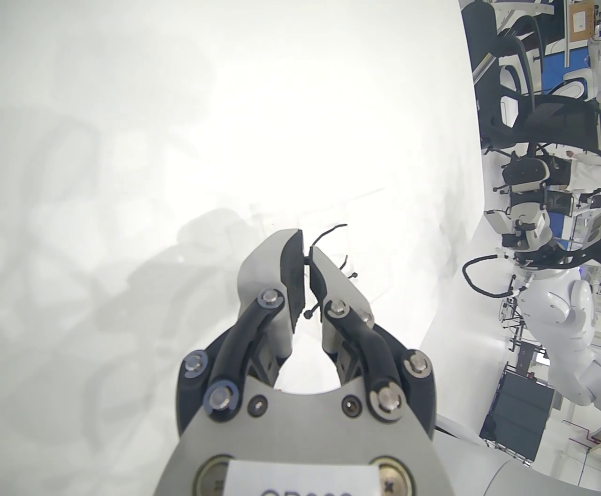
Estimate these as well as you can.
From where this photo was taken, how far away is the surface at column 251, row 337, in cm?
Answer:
The surface at column 251, row 337 sits about 7.7cm away.
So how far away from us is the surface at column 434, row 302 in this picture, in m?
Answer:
0.399m or so.
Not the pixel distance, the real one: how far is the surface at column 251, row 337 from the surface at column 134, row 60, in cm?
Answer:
Roughly 14.0cm in a straight line.
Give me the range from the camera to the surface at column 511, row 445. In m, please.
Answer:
Maybe 3.962m.
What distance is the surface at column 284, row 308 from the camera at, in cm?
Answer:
It's 8.6cm away.
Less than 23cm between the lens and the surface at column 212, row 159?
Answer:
yes
